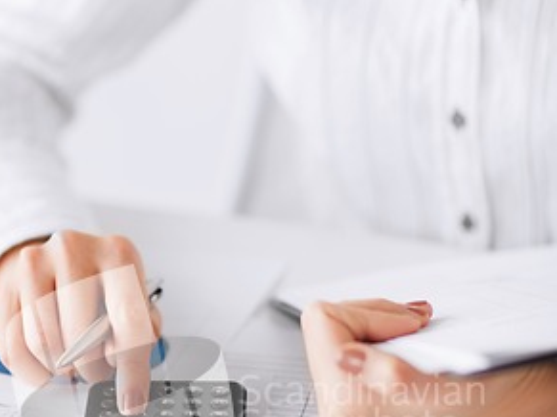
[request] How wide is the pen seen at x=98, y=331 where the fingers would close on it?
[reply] 1.2 centimetres.
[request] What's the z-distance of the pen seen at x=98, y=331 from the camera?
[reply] 95.0 centimetres.
